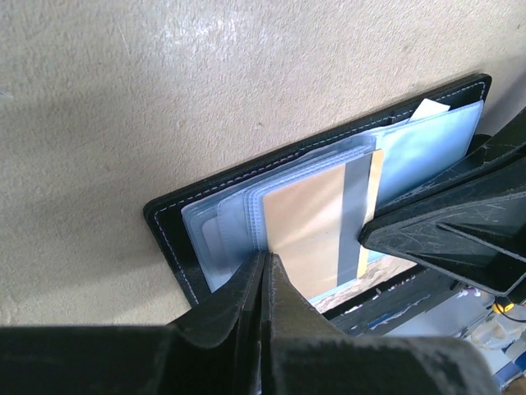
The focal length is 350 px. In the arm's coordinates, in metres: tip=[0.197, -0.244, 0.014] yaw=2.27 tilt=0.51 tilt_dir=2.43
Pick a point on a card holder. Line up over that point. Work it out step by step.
Card holder: pixel (462, 92)
Where the gripper would land: (250, 238)
Offset right in the picture: about 0.104 m
Offset up in the picture: about 0.047 m
Picture right, in the arm's axes = (cos(yaw), sin(yaw)) = (cos(2.27), sin(2.27)) = (-0.644, 0.765)
Picture up, in the arm's axes = (-sin(yaw), cos(yaw)) = (-0.765, -0.644)
Move = offset right * picture right + offset up * picture up = 0.104 * (-0.644, 0.765) + 0.047 * (-0.765, -0.644) = (-0.103, 0.049) m
New position = tip + move = (0.197, -0.244) + (-0.103, 0.049) = (0.094, -0.195) m
Length of the move = sqrt((-0.103)^2 + 0.049^2) = 0.114 m
Lined up already (within 0.02 m)? 0.114 >= 0.02, so no
